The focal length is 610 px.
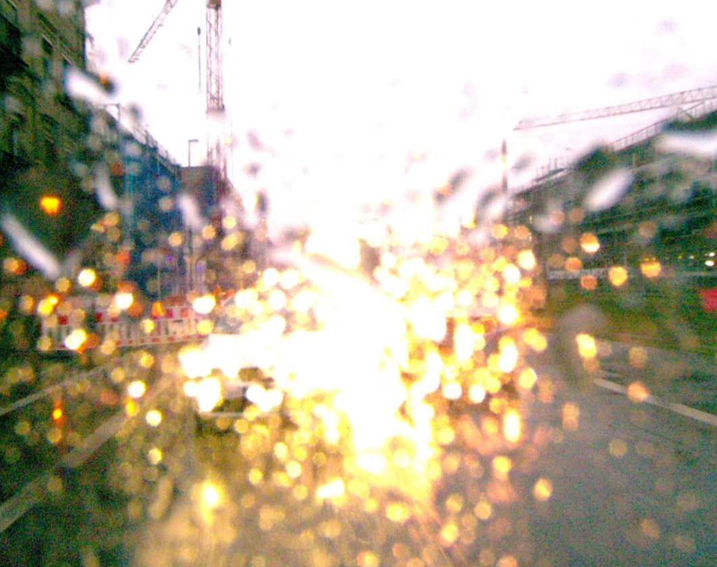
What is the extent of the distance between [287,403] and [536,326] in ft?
41.3

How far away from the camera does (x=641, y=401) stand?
26.4 ft

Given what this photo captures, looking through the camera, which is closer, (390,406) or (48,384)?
(390,406)

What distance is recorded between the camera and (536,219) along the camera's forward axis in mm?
27557

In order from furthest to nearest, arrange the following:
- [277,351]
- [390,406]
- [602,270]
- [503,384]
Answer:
1. [602,270]
2. [503,384]
3. [390,406]
4. [277,351]

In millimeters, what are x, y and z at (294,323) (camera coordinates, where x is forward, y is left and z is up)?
(6145, 693, -411)

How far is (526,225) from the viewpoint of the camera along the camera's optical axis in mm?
27420

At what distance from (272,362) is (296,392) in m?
0.40

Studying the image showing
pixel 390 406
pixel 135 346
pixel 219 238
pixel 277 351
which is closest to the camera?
pixel 277 351

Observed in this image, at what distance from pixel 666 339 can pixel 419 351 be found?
672 centimetres

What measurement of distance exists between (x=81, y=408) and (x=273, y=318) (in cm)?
983

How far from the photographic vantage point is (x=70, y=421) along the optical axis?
47.7ft

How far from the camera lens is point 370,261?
1954 inches

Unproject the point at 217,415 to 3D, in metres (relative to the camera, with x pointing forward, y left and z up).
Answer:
(6.01, 1.46, -1.33)

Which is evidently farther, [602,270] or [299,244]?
[602,270]

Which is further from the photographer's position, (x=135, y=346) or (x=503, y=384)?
(x=135, y=346)

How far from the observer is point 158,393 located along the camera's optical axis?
14.7 metres

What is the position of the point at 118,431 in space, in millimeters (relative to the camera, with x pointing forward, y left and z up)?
(6883, 2861, -1750)

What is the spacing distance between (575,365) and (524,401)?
3281 mm

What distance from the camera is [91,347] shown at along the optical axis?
1387 cm

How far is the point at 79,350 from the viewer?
13.8m

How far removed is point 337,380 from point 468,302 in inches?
159

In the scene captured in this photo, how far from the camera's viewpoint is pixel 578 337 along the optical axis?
15009 millimetres
